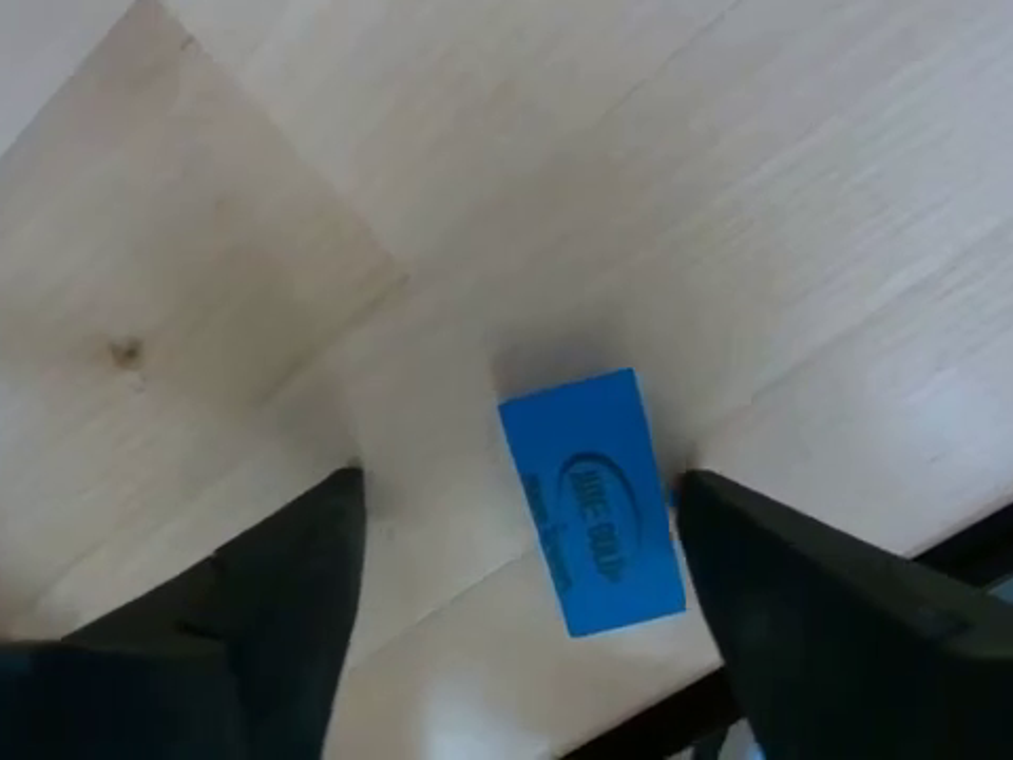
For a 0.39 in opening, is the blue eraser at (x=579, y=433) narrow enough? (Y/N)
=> N
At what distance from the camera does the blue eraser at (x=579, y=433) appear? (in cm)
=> 10 cm
